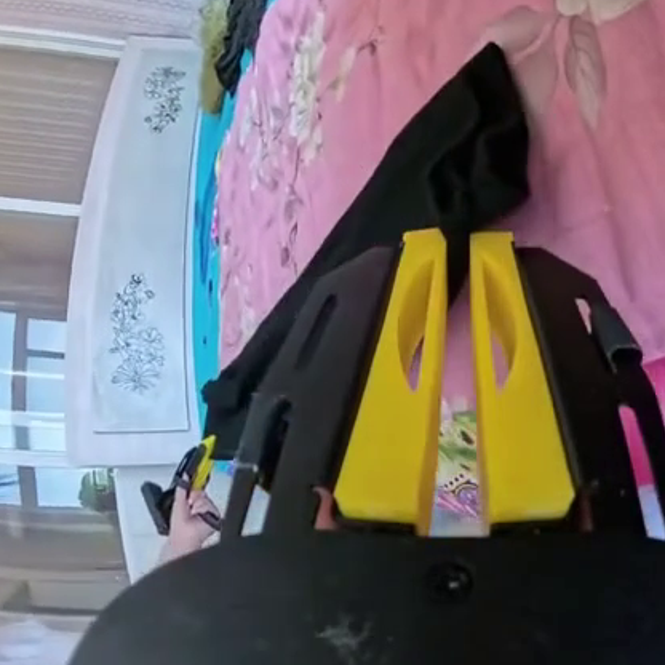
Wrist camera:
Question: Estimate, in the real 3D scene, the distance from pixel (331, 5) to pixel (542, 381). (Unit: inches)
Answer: Roughly 22.1 in in a straight line.

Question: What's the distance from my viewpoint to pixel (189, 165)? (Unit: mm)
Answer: Somewhere near 1934 mm.

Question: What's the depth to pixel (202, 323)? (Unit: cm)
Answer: 162.9 cm.

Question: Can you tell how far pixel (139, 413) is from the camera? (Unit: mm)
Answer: 1641 mm from the camera.

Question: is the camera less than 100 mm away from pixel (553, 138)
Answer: no

